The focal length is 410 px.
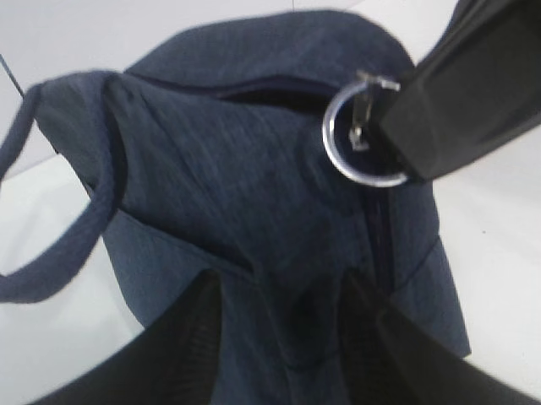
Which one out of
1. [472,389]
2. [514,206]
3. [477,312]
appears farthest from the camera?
[514,206]

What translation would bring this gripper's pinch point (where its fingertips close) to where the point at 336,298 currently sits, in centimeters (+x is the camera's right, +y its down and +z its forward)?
(1.8, 0.2, 1.0)

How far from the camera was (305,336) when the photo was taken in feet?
0.422

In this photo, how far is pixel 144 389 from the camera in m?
0.064

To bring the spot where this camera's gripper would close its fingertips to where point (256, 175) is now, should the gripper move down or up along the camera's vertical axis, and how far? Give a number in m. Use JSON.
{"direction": "up", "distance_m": 0.036}

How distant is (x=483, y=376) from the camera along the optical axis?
6.9cm

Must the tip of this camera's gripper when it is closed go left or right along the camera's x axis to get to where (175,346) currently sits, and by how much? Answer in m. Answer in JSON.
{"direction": "left", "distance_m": 0.020}

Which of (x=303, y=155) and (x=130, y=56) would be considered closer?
(x=303, y=155)

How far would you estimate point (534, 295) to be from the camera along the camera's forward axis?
1.000ft

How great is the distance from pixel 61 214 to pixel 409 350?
41.8 cm

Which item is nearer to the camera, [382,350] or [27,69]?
[382,350]

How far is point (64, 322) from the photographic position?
1.093 feet

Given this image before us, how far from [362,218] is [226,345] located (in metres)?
0.074

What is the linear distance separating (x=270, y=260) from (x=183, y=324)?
0.040m

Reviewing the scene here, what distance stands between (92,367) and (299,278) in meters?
0.248

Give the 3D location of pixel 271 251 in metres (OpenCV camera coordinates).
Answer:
(0.000, 0.018, 0.121)

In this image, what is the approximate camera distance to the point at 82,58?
465 mm

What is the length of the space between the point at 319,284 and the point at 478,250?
0.260 meters

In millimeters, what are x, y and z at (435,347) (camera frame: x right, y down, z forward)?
(31, 30, 79)

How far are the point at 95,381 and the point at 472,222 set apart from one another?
35.3 centimetres

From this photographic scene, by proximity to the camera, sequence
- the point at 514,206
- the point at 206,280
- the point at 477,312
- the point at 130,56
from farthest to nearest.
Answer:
the point at 130,56
the point at 514,206
the point at 477,312
the point at 206,280

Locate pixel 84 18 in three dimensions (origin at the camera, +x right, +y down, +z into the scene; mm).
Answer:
(-196, -182, 445)

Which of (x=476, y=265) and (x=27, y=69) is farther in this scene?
(x=27, y=69)

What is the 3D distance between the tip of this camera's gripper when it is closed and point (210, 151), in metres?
0.047

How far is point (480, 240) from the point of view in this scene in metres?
0.343

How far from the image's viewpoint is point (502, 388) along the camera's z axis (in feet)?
0.212

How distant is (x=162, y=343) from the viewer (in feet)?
0.260
